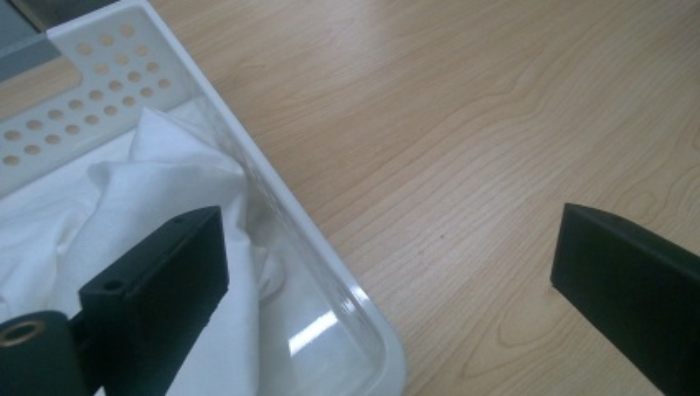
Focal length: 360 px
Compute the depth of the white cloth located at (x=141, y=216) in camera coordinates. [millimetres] 168 mm
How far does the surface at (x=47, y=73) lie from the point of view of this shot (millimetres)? 265 mm
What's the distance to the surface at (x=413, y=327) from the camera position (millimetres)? 203 mm
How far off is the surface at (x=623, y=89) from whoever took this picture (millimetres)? 274 mm
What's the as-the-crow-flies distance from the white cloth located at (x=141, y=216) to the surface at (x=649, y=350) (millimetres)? 187 mm
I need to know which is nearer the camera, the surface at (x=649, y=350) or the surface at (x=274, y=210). the surface at (x=649, y=350)
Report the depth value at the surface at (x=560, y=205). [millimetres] 232 mm
